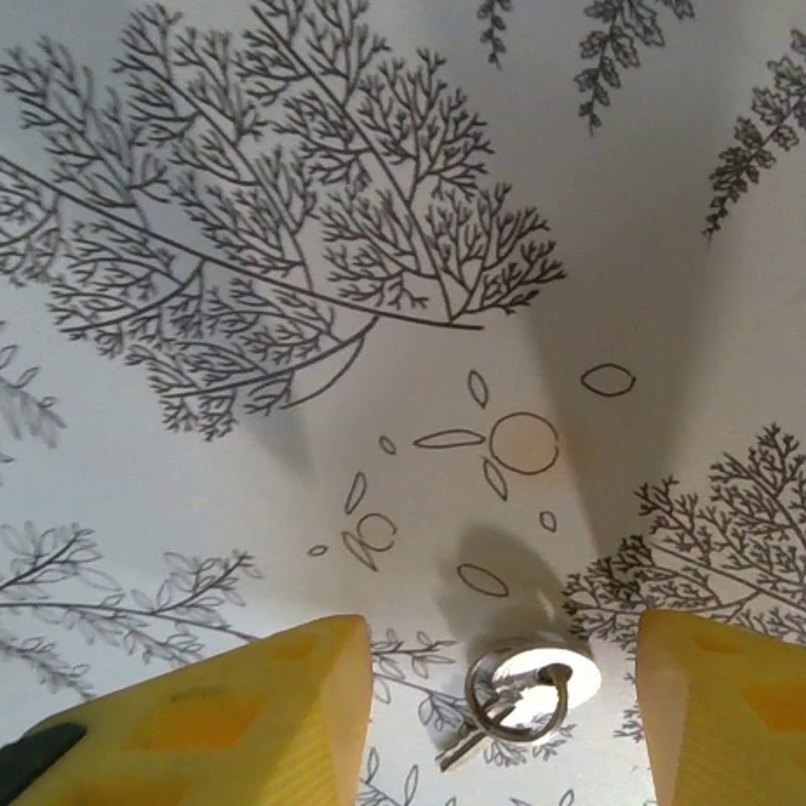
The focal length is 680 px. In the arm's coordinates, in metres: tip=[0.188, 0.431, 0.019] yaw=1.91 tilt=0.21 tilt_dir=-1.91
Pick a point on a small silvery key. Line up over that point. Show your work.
Small silvery key: pixel (538, 683)
Where the gripper would land: (510, 621)
Error right in the image ≈ 0.004 m
Error up in the image ≈ -0.011 m
Image right, in the arm's axes = (cos(yaw), sin(yaw)) = (cos(1.91), sin(1.91)) = (-0.333, 0.943)
Image up, in the arm's axes = (-sin(yaw), cos(yaw)) = (-0.943, -0.333)
Move = error right × image right + error up × image up = 0.004 × (-0.333, 0.943) + (-0.011) × (-0.943, -0.333) = (0.009, 0.007) m
Goal = tip + move = (0.188, 0.431) + (0.009, 0.007) = (0.197, 0.438) m
Distance to move = √(0.009² + 0.007²) = 0.011 m
Lined up to begin with (within 0.02 m)? 0.011 < 0.02, so yes
